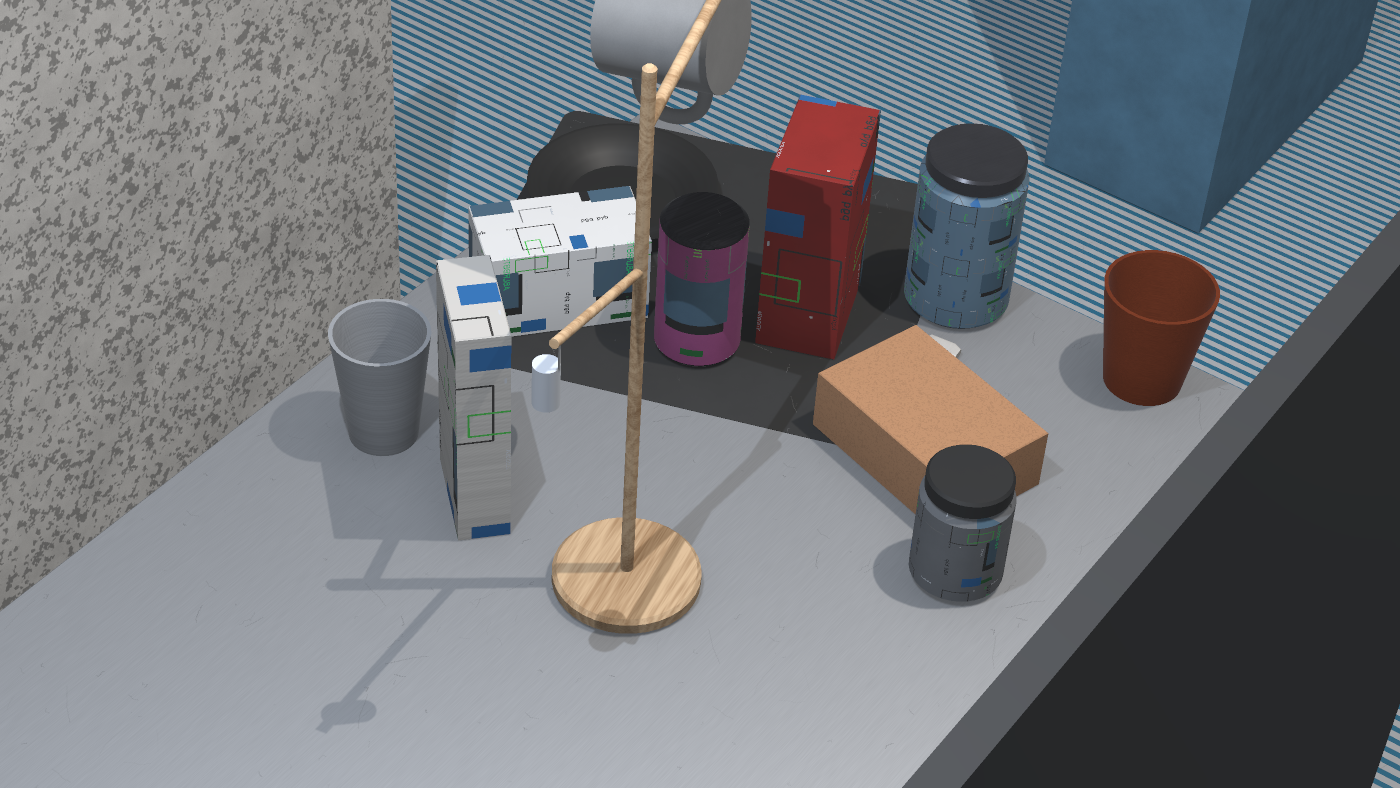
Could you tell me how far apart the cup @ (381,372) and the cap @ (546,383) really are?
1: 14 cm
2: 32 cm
2

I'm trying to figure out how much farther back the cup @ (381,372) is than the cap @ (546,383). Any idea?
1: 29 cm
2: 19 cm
1

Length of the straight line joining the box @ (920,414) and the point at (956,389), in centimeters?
4 cm.

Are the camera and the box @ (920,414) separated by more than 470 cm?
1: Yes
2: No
2

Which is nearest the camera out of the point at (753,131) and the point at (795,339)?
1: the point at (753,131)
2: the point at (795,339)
2

